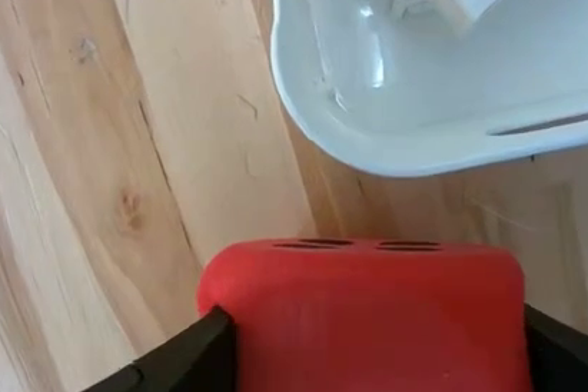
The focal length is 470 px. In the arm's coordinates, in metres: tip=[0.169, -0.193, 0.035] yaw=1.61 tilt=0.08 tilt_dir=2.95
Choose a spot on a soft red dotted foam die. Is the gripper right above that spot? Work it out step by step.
Soft red dotted foam die: at (366, 355)
Where the gripper would land: (372, 322)
Offset right in the image ≈ -0.004 m
Offset up in the image ≈ 0.004 m
Image right, in the arm's axes = (cos(yaw), sin(yaw)) = (cos(1.61), sin(1.61)) = (-0.039, 0.999)
Image up, in the arm's axes = (-sin(yaw), cos(yaw)) = (-0.999, -0.039)
Move = offset right × image right + offset up × image up = -0.004 × (-0.039, 0.999) + 0.004 × (-0.999, -0.039) = (-0.004, -0.004) m
Target = tip + move = (0.169, -0.193) + (-0.004, -0.004) = (0.165, -0.197) m
Length of the move = √((-0.004)² + (-0.004)²) = 0.006 m
Lined up (within 0.02 m)? 0.006 < 0.02, so yes
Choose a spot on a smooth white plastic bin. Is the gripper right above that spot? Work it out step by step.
Smooth white plastic bin: at (497, 79)
Where the gripper would land: (372, 322)
Offset right in the image ≈ 0.040 m
Offset up in the image ≈ 0.056 m
Image right, in the arm's axes = (cos(yaw), sin(yaw)) = (cos(1.61), sin(1.61)) = (-0.039, 0.999)
Image up, in the arm's axes = (-sin(yaw), cos(yaw)) = (-0.999, -0.039)
Move = offset right × image right + offset up × image up = 0.040 × (-0.039, 0.999) + 0.056 × (-0.999, -0.039) = (-0.058, 0.038) m
Target = tip + move = (0.169, -0.193) + (-0.058, 0.038) = (0.111, -0.155) m
Length of the move = √((-0.058)² + 0.038²) = 0.069 m
Lined up (within 0.02 m)? 0.069 ≥ 0.02, so no
